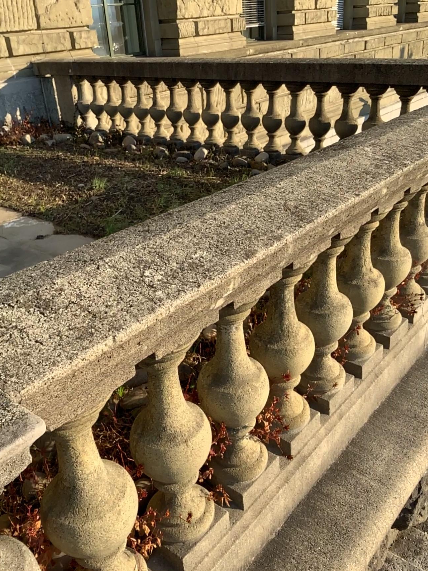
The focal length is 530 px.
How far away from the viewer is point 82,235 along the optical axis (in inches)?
131

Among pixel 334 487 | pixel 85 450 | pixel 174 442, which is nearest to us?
pixel 85 450

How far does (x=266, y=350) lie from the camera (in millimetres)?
1597

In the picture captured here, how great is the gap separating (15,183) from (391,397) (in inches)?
138

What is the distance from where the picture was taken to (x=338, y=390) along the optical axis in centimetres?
192

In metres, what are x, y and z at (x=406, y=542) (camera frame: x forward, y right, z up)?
(2.44, 0.89, -1.19)

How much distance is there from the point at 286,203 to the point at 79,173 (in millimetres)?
3621

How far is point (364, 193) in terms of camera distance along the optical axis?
142cm

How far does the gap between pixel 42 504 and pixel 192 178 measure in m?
3.35

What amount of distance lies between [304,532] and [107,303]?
118 cm

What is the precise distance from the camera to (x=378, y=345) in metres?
2.17

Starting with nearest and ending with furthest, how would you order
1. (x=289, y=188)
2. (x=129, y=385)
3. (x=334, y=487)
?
(x=289, y=188) → (x=129, y=385) → (x=334, y=487)

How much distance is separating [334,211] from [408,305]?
123 cm

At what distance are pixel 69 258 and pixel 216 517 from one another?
874mm

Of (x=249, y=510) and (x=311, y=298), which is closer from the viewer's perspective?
(x=249, y=510)

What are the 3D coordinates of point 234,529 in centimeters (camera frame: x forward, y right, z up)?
(151, 6, -70)

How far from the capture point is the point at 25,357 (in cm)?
76

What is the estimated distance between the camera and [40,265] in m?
1.02

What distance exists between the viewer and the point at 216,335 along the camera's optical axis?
55.2 inches

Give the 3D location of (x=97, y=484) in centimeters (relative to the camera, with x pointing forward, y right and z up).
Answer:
(109, -24, -41)

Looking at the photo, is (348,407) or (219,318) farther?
(348,407)

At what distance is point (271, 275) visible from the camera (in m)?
1.27

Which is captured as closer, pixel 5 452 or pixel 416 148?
pixel 5 452
